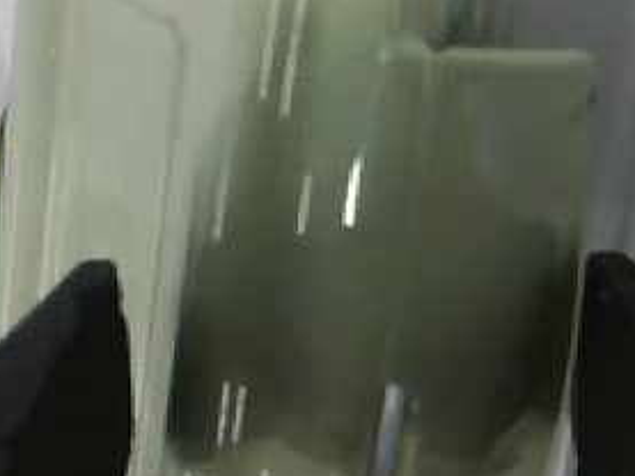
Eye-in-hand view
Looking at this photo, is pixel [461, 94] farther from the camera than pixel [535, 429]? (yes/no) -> no
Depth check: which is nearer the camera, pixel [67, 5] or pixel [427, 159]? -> pixel [427, 159]
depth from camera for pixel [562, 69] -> Roughly 10.6 cm from the viewpoint.
